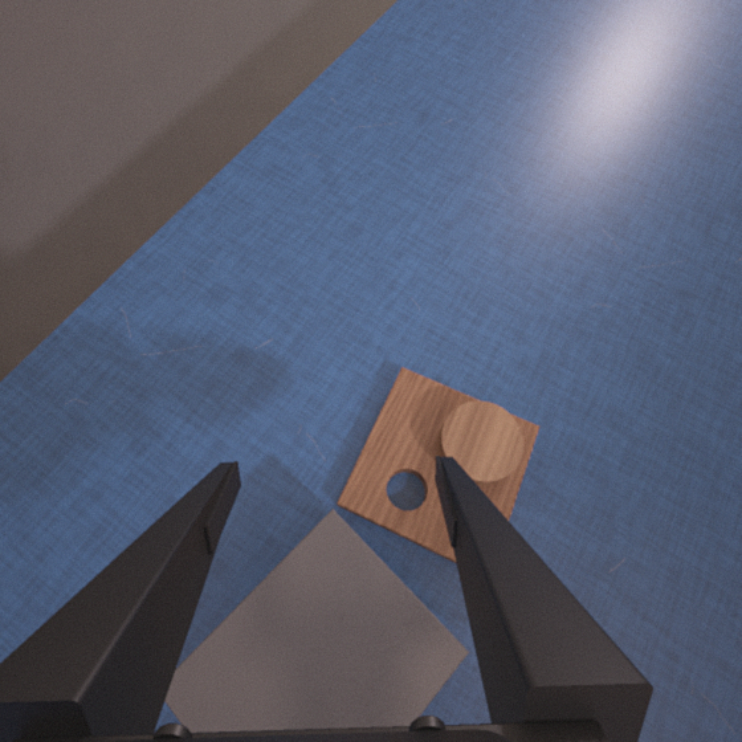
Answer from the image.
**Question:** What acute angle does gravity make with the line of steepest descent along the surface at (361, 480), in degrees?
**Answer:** 90 degrees

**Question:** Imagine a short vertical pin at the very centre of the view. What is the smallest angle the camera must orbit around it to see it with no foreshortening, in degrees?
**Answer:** 67 degrees

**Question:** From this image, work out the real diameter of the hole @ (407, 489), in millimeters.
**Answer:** 18 millimetres

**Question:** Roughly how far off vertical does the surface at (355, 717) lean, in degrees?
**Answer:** 90 degrees

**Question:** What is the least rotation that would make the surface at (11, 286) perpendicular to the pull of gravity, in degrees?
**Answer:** 90 degrees

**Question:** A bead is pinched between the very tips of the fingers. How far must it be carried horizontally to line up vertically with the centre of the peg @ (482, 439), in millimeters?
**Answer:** 64 millimetres

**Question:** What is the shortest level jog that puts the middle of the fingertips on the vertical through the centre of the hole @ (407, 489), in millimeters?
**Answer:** 28 millimetres

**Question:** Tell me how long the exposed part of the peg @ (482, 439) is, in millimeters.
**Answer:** 14 millimetres

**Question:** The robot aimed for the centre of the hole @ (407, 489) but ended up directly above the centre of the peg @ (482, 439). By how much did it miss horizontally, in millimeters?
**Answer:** 37 millimetres

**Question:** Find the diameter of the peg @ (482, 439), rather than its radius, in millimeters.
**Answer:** 35 millimetres

